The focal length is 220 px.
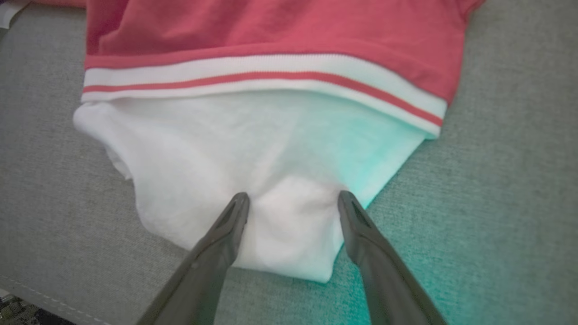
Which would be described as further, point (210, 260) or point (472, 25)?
point (472, 25)

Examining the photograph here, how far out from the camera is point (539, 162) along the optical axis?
9.1 centimetres

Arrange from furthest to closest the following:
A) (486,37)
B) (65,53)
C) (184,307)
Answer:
1. (65,53)
2. (486,37)
3. (184,307)

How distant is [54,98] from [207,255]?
0.130m

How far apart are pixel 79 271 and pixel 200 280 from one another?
0.088 m

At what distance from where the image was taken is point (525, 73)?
0.095 m

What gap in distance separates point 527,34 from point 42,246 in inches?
10.17

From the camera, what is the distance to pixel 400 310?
2.27 inches

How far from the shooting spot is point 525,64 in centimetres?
9.5

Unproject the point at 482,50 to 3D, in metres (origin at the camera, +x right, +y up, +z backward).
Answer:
(0.090, 0.061, -0.099)

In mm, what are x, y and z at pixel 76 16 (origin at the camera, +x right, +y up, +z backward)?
(-130, 100, -127)

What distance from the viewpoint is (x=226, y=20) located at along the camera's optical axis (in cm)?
11.2

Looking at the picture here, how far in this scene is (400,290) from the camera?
6.2 cm

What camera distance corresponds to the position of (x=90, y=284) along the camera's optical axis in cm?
10.5

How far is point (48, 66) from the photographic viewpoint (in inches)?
4.74

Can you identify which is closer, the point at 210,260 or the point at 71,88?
the point at 210,260

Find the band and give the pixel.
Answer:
[270,76]

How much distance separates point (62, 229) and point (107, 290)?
0.040 meters
